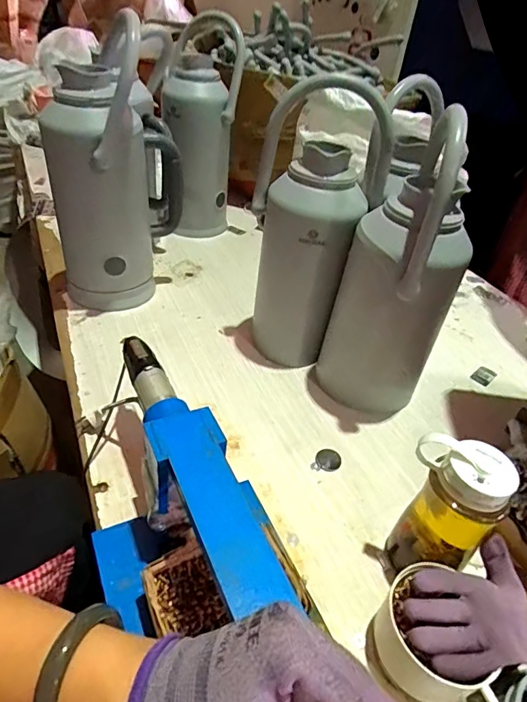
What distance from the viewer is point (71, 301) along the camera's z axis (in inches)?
34.20

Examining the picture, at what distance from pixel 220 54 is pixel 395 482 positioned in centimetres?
118.0

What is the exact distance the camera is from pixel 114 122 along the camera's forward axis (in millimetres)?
655

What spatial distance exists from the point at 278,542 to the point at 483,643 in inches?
8.28

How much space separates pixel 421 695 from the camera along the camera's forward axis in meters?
0.434

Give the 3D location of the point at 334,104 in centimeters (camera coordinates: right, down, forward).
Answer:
(14.4, -49.8, 91.7)

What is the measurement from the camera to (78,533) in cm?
51.4

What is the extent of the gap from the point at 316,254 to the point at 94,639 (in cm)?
55.4

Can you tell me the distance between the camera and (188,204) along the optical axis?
3.539 feet

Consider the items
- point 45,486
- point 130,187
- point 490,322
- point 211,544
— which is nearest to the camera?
point 211,544

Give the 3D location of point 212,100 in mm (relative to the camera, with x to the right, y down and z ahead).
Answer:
(-108, -528, 957)

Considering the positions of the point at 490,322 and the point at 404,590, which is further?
the point at 490,322

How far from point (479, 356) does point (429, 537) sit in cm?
49.9

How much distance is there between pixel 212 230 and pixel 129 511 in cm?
79.2

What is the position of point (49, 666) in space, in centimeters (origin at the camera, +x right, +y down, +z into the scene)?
(-11.9, 17.5, 25.2)

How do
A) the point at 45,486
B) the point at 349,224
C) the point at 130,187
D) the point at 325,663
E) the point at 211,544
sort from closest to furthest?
the point at 325,663
the point at 211,544
the point at 45,486
the point at 349,224
the point at 130,187

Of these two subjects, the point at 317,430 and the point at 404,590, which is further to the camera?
the point at 317,430

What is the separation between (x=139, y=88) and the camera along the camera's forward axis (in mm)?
871

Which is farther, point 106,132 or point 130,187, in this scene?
point 130,187

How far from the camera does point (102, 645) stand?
0.256 meters

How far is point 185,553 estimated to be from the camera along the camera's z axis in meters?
0.472

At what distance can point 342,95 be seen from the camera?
90.2 centimetres

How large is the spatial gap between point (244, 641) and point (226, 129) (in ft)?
3.335
